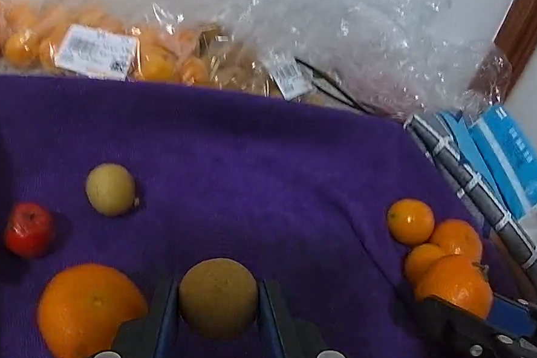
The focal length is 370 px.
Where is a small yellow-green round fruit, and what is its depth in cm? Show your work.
Pixel: (218, 289)
Opposite edges: (218, 258), (218, 339)
Size in pixels = 339 - 258 = 81 px
Real size ~ 2.6 cm
Distance = focal length * real size / size in pixels = 370 * 2.6 / 81 = 11.9 cm
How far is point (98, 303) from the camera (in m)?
0.116
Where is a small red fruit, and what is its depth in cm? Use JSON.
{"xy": [29, 230], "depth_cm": 13.9}
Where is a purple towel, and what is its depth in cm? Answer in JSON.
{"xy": [275, 186], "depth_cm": 23.4}
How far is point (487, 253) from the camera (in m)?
0.217
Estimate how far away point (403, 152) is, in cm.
28.1
